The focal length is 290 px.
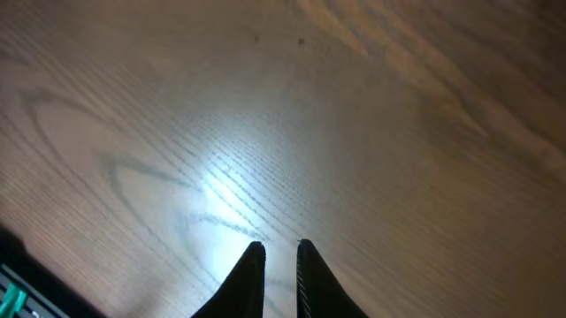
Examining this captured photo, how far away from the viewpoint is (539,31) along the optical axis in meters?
0.198

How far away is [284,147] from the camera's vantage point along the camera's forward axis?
0.249m

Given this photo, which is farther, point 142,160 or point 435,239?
point 142,160

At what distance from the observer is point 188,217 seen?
0.280 m

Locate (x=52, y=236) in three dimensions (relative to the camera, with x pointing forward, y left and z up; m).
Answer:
(0.321, 0.257, -0.089)

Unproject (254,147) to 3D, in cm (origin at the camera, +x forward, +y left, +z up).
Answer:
(25.5, 2.3, 0.9)

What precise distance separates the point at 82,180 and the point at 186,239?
12.9cm

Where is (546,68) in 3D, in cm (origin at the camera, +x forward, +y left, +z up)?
(20.1, -18.8, 6.3)

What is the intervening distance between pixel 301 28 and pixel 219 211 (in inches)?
6.96

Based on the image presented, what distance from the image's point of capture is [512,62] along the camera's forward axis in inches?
8.04

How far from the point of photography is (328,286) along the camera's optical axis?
6.4cm

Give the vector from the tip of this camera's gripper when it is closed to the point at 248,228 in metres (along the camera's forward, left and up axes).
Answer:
(0.173, 0.029, -0.031)

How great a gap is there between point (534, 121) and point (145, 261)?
366mm

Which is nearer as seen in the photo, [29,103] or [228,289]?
[228,289]

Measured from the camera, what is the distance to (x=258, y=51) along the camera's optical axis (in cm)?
24.1

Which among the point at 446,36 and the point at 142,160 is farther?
the point at 142,160

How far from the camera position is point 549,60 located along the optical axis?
200 mm

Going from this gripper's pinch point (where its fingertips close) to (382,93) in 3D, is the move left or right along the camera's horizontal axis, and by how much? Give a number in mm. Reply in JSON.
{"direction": "right", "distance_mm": 81}

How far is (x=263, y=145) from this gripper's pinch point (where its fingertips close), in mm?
165

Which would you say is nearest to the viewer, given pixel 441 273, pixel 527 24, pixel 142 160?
pixel 527 24

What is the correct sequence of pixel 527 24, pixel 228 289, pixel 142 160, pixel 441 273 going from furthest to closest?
pixel 142 160
pixel 441 273
pixel 527 24
pixel 228 289

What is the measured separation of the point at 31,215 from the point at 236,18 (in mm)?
317

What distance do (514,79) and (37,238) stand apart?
48.7cm

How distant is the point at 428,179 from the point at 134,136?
26.8cm

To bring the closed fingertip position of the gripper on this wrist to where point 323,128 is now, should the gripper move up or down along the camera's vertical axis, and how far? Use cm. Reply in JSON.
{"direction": "up", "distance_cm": 5.9}

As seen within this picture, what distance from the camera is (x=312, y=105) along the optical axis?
239 mm

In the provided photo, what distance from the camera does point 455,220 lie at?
23.0cm
